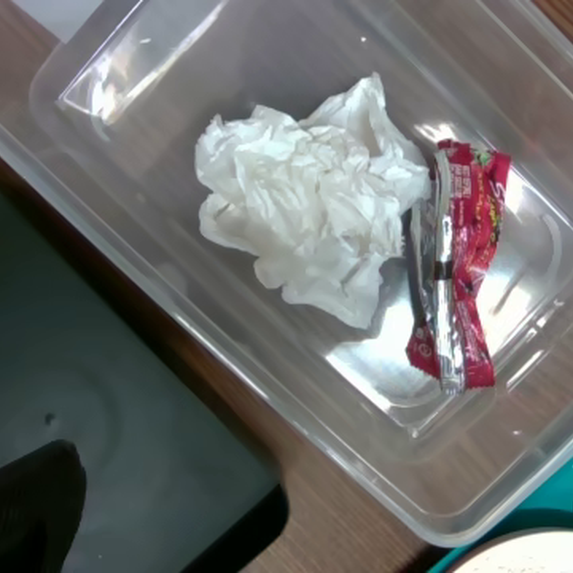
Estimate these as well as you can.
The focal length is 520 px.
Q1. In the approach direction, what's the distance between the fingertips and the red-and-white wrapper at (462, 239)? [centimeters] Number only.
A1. 19.0

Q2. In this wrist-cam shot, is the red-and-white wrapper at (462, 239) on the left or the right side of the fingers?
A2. right

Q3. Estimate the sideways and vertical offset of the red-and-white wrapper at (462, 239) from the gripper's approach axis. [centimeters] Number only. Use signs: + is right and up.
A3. [6.9, -2.7]

